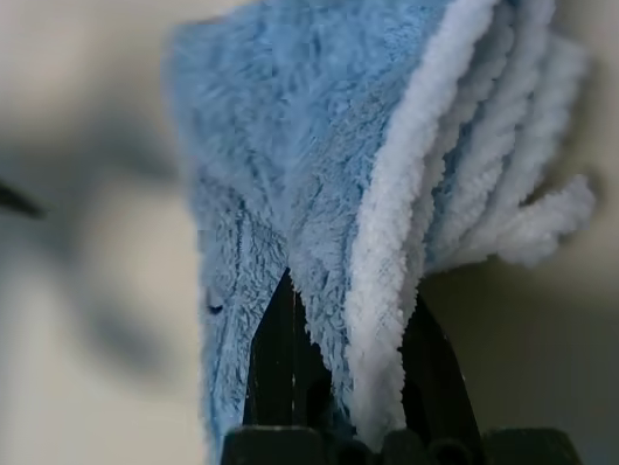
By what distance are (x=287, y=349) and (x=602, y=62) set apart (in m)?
0.105

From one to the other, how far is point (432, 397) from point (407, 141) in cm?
4.5

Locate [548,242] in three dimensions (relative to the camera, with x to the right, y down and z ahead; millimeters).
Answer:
(58, 2, 111)

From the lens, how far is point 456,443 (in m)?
0.065

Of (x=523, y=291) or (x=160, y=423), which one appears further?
(x=160, y=423)

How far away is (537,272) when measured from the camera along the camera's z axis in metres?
0.119

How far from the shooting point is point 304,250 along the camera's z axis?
92 millimetres

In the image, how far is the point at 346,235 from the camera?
0.289ft

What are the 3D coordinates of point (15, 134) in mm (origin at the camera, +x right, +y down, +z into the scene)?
(-172, -57, 264)

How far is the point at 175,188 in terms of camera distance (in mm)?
193

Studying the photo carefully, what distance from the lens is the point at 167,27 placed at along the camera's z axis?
0.203 metres

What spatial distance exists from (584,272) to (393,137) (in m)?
0.066

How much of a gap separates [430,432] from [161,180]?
0.524 ft

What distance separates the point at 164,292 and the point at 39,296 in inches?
3.79

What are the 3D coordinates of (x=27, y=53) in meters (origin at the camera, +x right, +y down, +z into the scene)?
(-0.167, -0.106, 0.266)

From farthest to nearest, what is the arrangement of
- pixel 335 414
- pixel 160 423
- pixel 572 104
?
pixel 160 423
pixel 572 104
pixel 335 414

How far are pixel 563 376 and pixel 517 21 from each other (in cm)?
8.6

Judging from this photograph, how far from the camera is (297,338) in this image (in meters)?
0.088

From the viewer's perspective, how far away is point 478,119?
0.335 feet

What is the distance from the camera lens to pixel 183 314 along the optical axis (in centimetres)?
18.5

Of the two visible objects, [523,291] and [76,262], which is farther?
[76,262]

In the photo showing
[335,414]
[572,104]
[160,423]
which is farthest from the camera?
[160,423]

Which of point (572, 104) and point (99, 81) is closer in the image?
point (572, 104)
